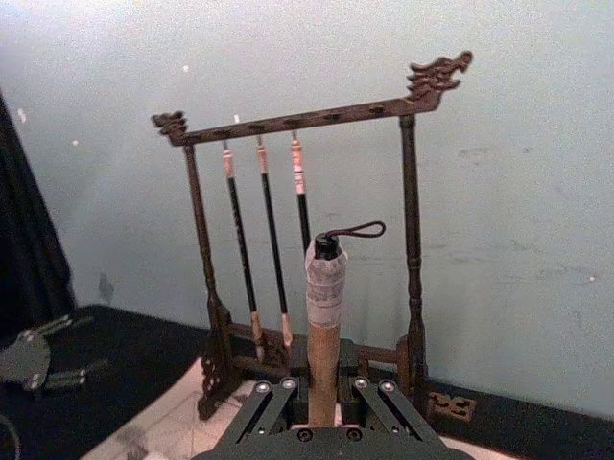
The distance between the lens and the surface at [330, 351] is 6 in.
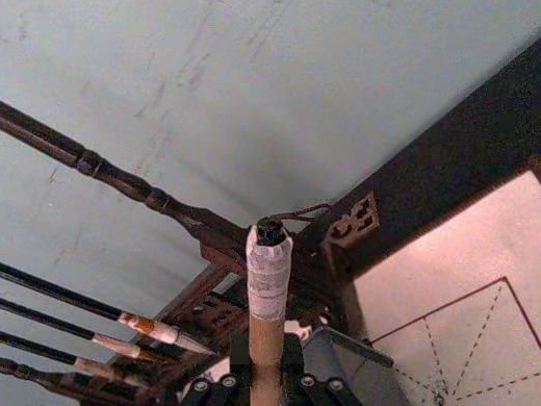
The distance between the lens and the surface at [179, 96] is 12 in.
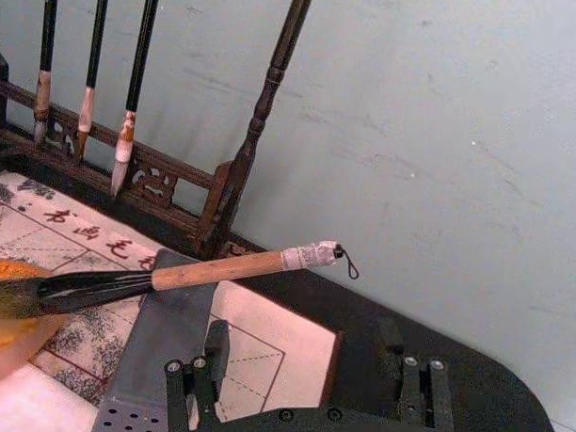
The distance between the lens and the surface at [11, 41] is 18 in.
